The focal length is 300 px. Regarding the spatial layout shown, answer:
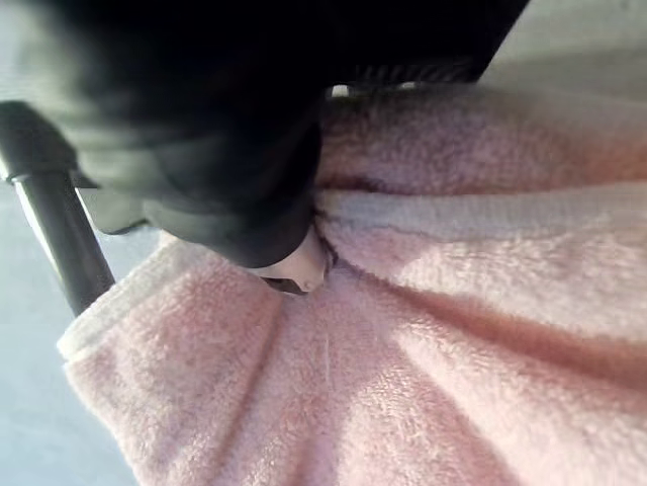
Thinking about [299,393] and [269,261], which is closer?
[269,261]

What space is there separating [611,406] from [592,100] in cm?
8.4

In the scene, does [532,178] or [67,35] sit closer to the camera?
[67,35]

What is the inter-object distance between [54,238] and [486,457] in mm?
160

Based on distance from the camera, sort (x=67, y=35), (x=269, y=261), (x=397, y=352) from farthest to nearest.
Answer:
(x=397, y=352), (x=269, y=261), (x=67, y=35)

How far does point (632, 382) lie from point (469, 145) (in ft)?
0.251

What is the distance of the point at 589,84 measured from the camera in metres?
0.125

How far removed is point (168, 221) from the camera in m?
0.062

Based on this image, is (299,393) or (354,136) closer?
(354,136)

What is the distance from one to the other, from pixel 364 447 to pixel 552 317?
69mm

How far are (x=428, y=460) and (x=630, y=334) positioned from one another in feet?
0.218

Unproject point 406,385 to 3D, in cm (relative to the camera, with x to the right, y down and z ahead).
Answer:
(2.9, 4.1, 9.5)

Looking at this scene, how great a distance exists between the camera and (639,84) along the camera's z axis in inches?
4.80

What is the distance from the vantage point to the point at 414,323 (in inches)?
3.58

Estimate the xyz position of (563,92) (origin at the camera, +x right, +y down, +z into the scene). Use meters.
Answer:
(0.070, -0.045, 0.084)

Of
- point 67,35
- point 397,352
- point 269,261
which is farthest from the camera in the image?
point 397,352

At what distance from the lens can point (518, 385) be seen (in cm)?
8.4

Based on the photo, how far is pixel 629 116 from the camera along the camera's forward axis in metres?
0.081

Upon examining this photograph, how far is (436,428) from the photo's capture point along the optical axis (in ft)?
0.303

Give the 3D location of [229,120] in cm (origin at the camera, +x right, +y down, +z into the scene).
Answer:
(-1.3, -2.0, 4.7)

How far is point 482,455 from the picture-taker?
89 mm

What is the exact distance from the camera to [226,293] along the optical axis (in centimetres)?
9.1

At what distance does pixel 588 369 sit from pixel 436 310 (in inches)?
1.74
